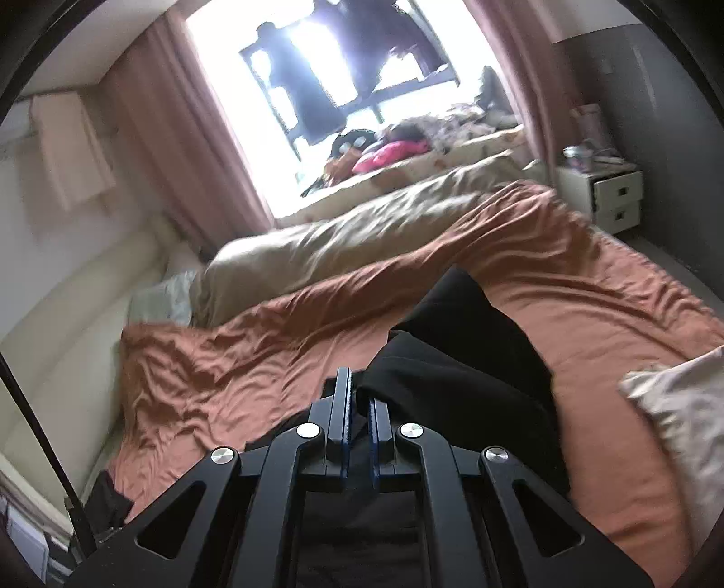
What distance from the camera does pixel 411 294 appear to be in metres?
0.616

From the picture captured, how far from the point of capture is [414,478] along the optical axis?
0.076m

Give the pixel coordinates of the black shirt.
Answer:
(457, 362)

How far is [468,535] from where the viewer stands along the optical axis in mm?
45
